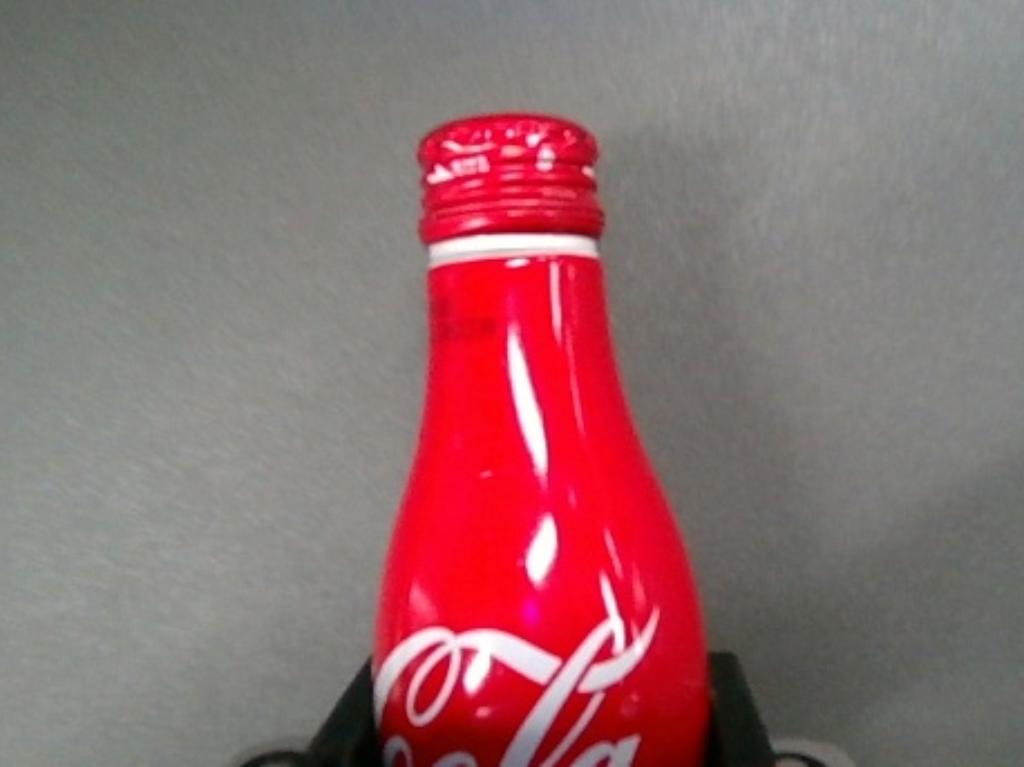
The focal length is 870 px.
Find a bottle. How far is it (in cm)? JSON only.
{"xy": [539, 651], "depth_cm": 10.8}
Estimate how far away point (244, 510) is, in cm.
17.2
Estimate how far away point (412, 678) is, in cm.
11.2
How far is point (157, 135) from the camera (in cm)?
17.3
